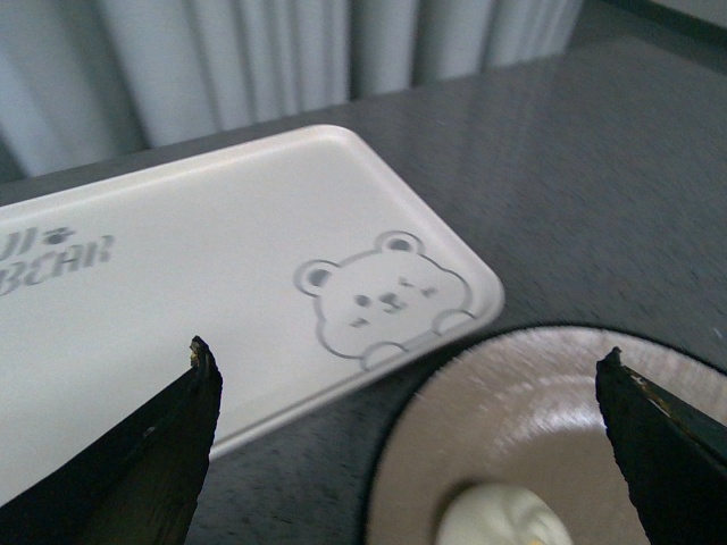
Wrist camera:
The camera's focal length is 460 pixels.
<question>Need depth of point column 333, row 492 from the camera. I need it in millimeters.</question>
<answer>Somewhere near 230 millimeters.</answer>
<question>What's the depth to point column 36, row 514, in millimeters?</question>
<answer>Looks like 59 millimeters.</answer>
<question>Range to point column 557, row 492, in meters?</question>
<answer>It's 0.215 meters away.</answer>
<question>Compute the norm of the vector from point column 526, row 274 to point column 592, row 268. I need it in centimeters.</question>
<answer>About 5.3 centimeters, straight-line.</answer>
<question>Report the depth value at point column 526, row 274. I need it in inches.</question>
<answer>Somewhere near 13.3 inches.</answer>
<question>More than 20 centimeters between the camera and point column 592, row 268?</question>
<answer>Yes.</answer>
